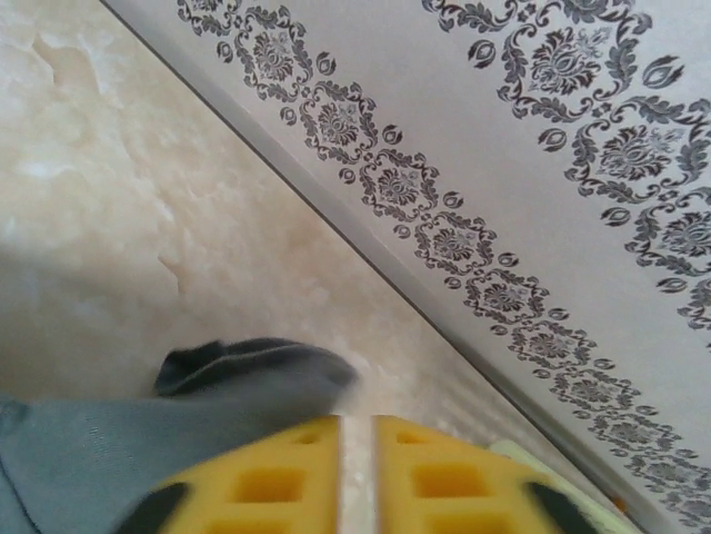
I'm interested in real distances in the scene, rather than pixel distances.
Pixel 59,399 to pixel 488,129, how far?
27.7 cm
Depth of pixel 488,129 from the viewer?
24.9 cm
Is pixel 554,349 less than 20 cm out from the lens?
no
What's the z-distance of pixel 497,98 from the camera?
23.5 cm
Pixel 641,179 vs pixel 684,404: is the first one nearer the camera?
yes
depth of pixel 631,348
31.0 cm
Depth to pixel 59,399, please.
22.9 cm
